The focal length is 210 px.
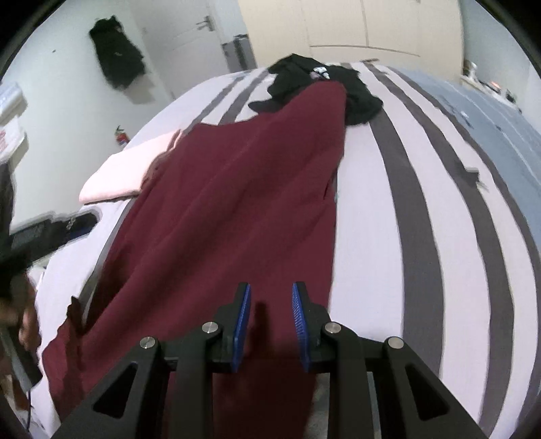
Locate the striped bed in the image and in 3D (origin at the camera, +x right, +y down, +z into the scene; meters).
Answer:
(423, 236), at (0.143, 0.003, 0.158)

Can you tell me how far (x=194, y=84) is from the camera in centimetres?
172.6

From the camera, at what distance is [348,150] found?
249mm

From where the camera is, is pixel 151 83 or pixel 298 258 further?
pixel 151 83

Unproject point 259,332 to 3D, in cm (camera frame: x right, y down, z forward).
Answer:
(-0.9, 7.3, 14.2)

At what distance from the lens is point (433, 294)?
0.127 meters

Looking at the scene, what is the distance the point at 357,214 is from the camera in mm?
189

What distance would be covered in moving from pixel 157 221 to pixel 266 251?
151 millimetres

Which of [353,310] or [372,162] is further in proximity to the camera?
[372,162]

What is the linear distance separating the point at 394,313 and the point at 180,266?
181mm

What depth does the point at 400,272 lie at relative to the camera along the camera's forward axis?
147 mm

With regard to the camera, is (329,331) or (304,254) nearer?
(329,331)

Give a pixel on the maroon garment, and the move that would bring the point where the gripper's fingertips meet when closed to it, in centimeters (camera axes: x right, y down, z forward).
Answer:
[230,209], offset (-3.9, -5.9, 6.3)

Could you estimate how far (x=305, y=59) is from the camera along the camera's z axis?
0.464 meters

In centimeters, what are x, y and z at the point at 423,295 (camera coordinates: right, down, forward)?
(12.3, 5.0, 13.0)

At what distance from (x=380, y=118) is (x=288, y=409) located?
412mm

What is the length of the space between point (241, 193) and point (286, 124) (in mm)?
115

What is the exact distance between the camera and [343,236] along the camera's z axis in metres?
0.179

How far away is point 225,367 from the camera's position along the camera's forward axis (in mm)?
62
